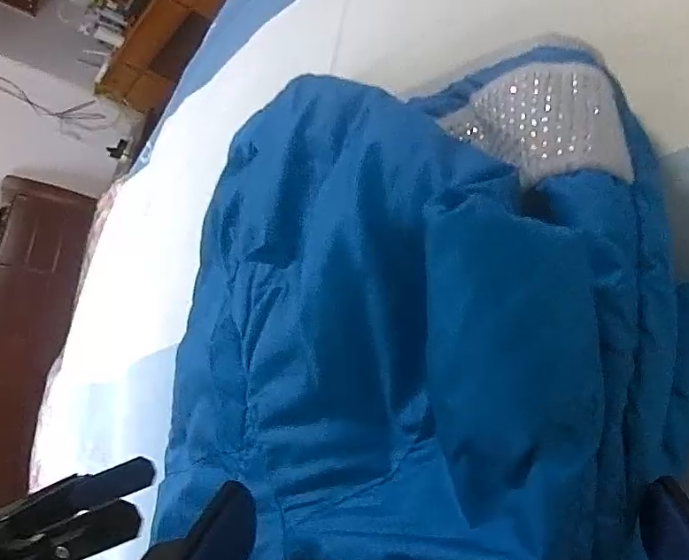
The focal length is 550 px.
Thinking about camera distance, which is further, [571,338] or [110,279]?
[110,279]

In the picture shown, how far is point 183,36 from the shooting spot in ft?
8.39

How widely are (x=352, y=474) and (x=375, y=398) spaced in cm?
2.1

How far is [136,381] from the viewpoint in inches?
19.66

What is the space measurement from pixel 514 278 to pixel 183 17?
2805 mm

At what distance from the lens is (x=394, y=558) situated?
10.2 centimetres

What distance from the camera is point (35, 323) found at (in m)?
2.29

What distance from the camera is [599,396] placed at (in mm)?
100

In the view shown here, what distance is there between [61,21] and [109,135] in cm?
84.8

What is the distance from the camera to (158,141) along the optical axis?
2.420 ft

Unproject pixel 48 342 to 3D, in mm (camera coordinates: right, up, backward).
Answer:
(-1412, -253, -2299)

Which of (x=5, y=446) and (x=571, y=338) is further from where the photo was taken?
(x=5, y=446)

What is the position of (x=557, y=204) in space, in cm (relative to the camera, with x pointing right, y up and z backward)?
(5.4, 2.0, -13.3)

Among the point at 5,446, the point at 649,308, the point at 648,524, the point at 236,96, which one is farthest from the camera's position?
the point at 5,446

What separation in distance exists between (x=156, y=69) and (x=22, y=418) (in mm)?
1894

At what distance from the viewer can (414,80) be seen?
0.954 ft

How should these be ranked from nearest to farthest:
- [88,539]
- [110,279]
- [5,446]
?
1. [88,539]
2. [110,279]
3. [5,446]

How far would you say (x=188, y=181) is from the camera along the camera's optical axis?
544 millimetres

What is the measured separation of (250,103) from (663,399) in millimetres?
447

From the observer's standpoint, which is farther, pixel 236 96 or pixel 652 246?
pixel 236 96

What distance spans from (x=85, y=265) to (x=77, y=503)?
7.973 ft

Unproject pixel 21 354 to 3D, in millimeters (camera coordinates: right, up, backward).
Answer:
(-1520, -298, -2208)

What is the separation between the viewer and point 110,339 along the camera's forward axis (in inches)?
24.43
